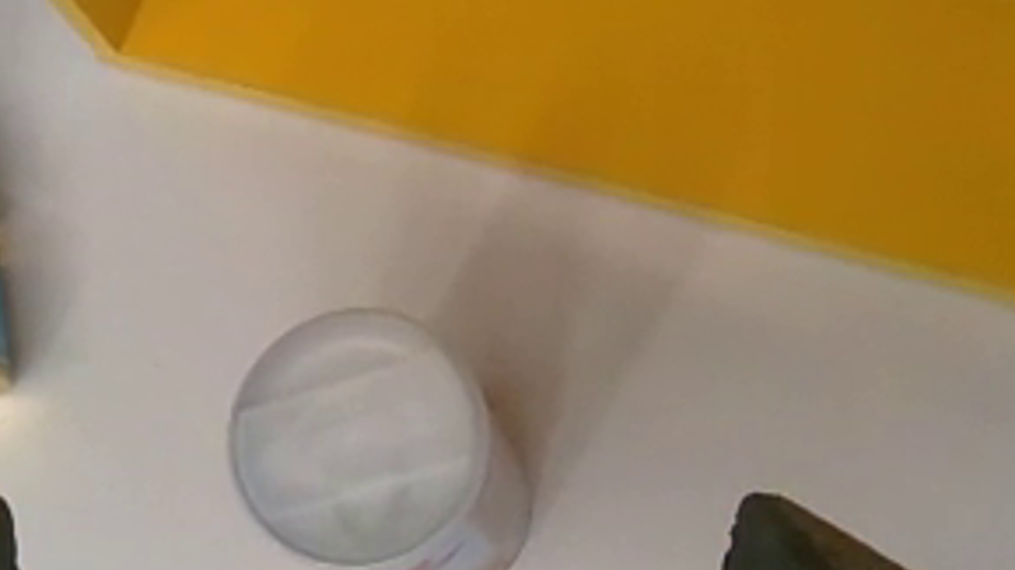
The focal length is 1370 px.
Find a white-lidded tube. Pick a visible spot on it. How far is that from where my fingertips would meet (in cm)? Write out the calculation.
Where the fingertips would meet: pixel (368, 518), depth ≈ 14.9 cm
White-lidded tube: pixel (379, 470), depth ≈ 33.4 cm
Ahead = object depth - fingertip depth = 33.4 - 14.9 = 18.5 cm
Right of the fingertips ≈ 0.0 cm
Down from the fingertips ≈ 0.9 cm
Straight-line distance = sqrt(ahead^2 + right^2 + down^2) = sqrt(18.5^2 + 0.0^2 + 0.9^2) = 18.5 cm
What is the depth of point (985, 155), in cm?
43.5
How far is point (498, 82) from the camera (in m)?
0.477
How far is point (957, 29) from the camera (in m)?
0.447
